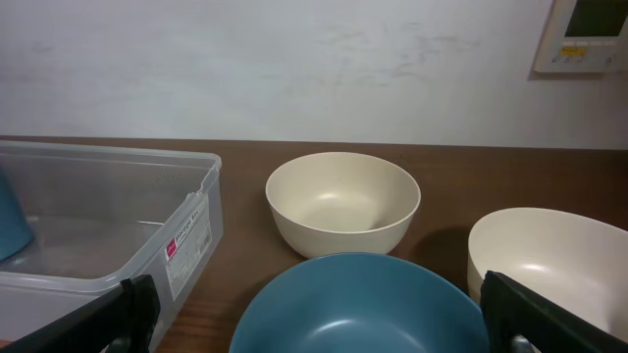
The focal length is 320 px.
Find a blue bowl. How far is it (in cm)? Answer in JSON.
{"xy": [354, 302], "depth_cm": 26.4}
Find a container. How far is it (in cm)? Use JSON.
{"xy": [121, 204], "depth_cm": 38.9}
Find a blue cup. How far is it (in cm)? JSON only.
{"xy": [16, 234], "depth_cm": 35.9}
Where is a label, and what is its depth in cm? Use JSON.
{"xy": [188, 245], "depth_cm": 28.4}
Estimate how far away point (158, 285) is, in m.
0.239
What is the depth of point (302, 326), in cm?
24.8
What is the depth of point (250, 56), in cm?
56.8
